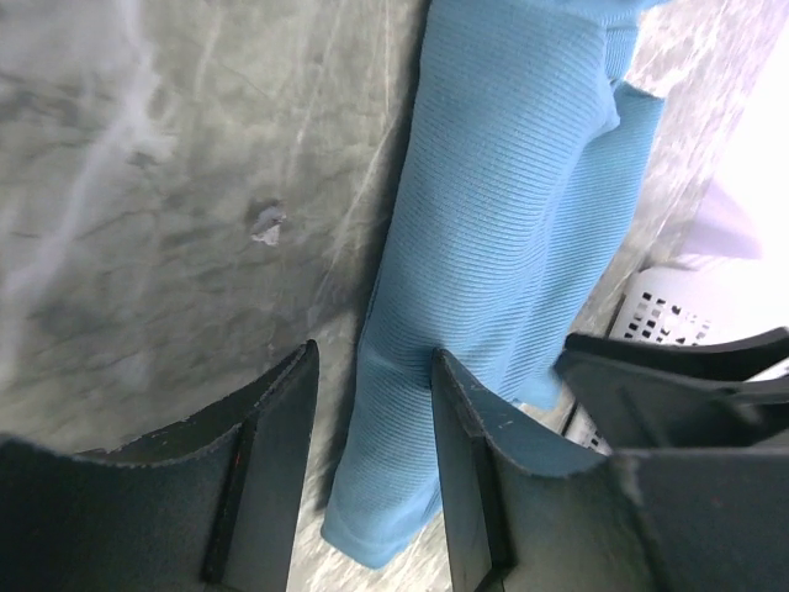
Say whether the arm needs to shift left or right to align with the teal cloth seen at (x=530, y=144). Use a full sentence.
In this image, the teal cloth sits on the gripper's right.
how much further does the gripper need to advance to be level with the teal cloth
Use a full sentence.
The gripper's remaining advance to be level with the teal cloth is 3.7 centimetres.
